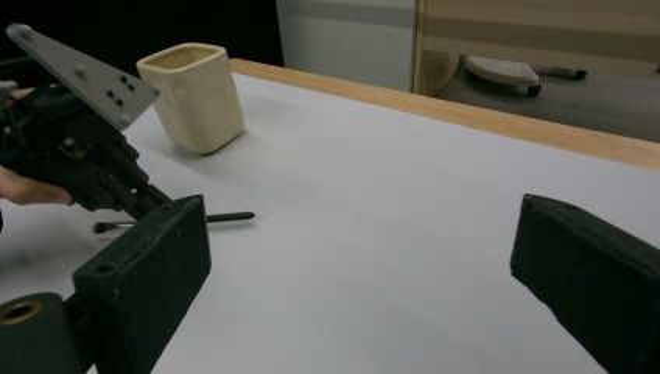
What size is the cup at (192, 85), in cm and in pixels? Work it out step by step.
Real size: about 13.3 cm
Opposite edges: (175, 45), (220, 148)
Apparent size = sqrt((220 - 175)^2 + (148 - 45)^2) = 112 px
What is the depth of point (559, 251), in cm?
7.9
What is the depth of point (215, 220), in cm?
31.1
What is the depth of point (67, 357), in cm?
4.7
